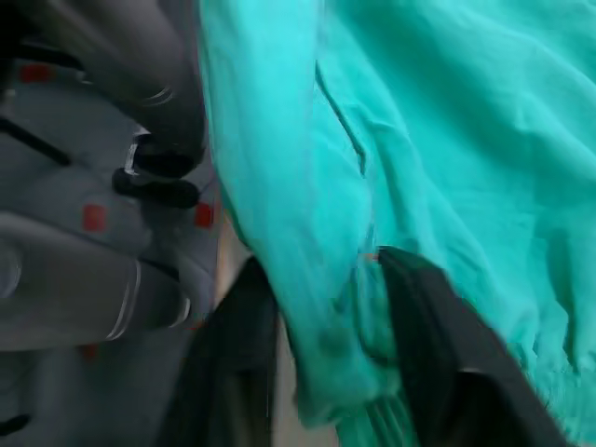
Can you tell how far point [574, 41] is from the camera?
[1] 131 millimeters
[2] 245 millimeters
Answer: 1
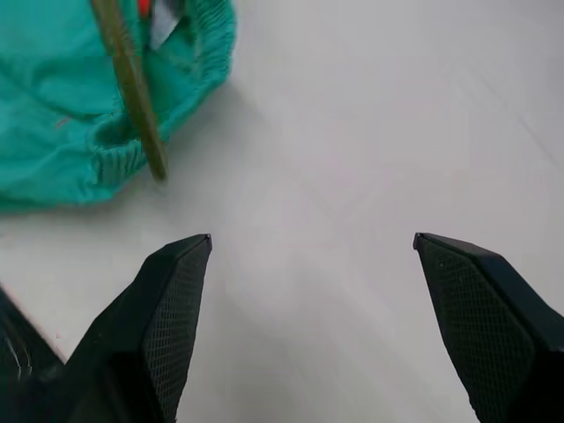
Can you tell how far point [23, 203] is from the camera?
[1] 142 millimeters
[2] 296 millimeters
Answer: 1
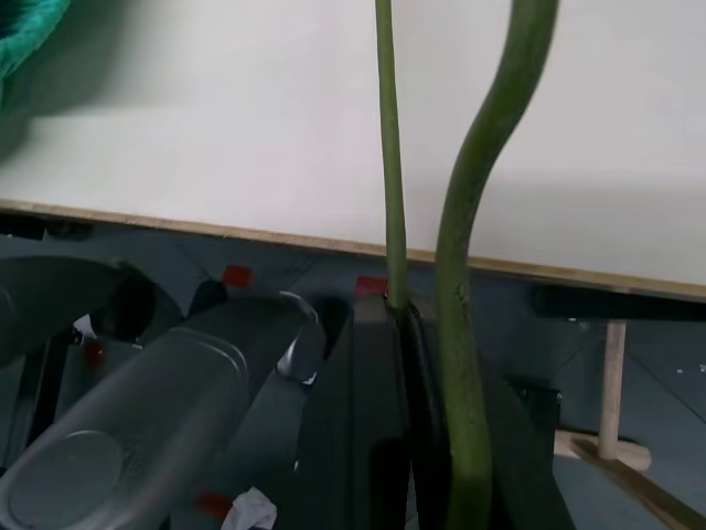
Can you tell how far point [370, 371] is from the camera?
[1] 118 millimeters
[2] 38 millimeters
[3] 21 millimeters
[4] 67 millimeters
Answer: 4
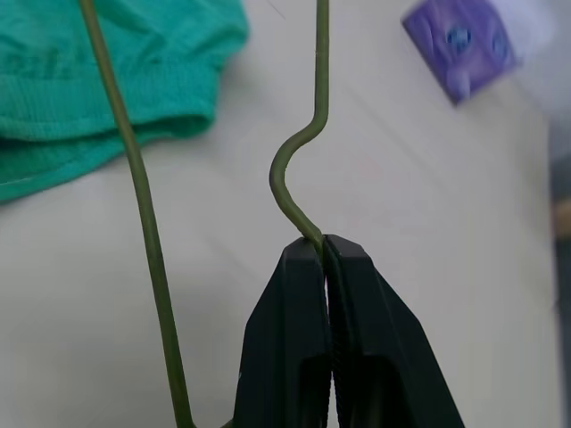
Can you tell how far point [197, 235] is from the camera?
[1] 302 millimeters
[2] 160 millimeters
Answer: 2
